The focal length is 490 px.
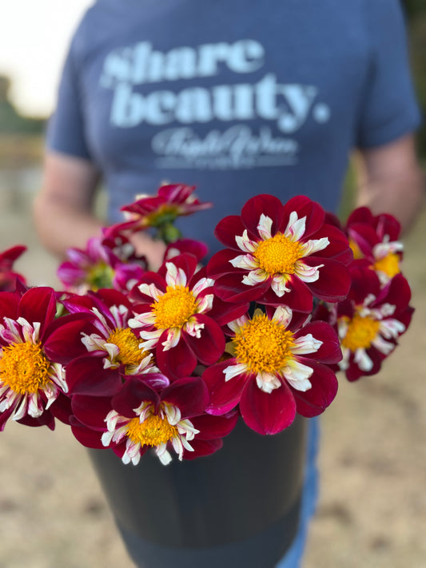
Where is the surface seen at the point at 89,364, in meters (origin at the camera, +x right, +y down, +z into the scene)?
(-0.06, 0.04, 0.25)

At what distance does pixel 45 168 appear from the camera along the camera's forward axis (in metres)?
0.94

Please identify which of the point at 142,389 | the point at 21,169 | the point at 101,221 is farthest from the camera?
the point at 21,169

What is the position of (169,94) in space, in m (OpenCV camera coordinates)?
(-0.06, -0.28, 0.72)

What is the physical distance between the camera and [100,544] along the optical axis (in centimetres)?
125

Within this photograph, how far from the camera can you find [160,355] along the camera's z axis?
0.26m

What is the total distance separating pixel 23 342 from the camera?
0.27m

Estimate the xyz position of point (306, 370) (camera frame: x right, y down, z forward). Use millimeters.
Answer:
(50, 47, 264)

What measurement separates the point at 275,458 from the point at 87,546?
110cm

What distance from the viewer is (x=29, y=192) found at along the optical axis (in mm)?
5418

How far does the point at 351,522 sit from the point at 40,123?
23.8 feet

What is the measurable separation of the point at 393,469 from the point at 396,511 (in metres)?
0.16

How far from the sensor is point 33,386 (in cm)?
27

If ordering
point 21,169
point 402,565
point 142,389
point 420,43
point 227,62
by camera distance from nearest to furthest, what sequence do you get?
point 142,389 < point 227,62 < point 402,565 < point 420,43 < point 21,169

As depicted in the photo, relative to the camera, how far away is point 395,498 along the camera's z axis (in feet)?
4.29

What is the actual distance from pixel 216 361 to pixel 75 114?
69cm

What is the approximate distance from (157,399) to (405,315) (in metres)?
0.19

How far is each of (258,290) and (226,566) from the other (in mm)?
279

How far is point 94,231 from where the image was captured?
0.74m

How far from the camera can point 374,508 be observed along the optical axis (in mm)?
1286

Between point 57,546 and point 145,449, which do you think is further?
point 57,546

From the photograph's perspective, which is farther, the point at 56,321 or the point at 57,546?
the point at 57,546
